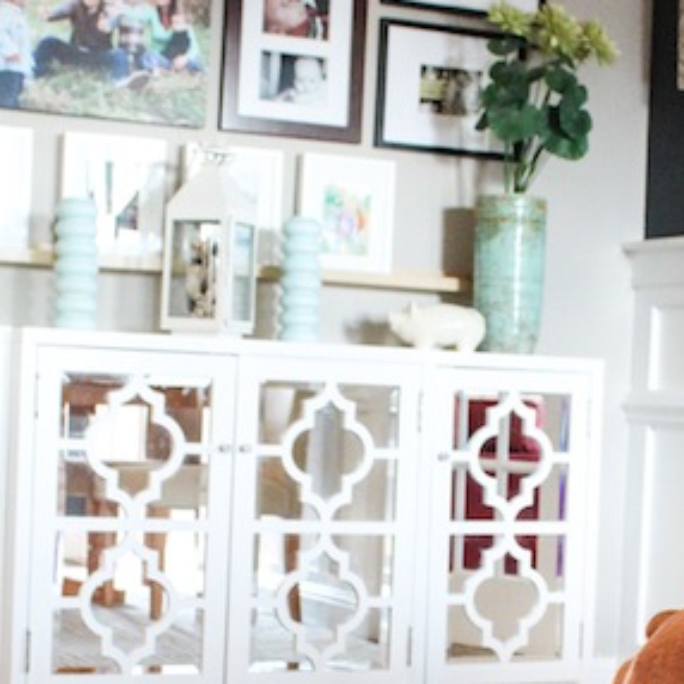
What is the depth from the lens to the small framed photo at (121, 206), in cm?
435.5
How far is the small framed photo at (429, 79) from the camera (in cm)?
471.1
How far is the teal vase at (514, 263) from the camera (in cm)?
457.4
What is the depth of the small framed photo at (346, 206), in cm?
462.1
